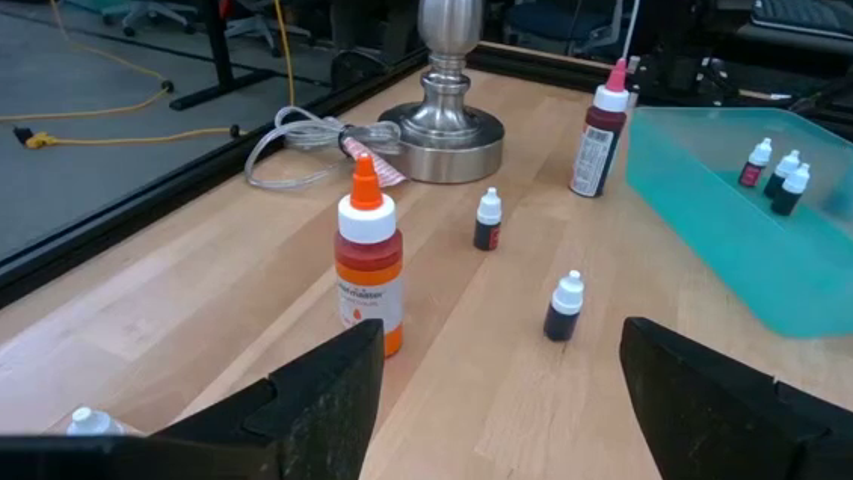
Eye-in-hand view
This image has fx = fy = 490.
### Would the tiny bottle located at x=491, y=204 lead if the tiny bottle located at x=491, y=204 and the orange-topped bottle located at x=366, y=237 got reeled in toward the camera together?
[a] yes
[b] no
[b] no

### Sliding the orange-topped bottle located at x=366, y=237 straight sideways in the image until it meets the pink-topped bottle located at x=607, y=110, which direction would it travel: right or left?
[a] left
[b] right
[b] right

### To grab the pink-topped bottle located at x=607, y=110, should the gripper move toward the left or right side of the image?
[a] left
[b] right
[b] right

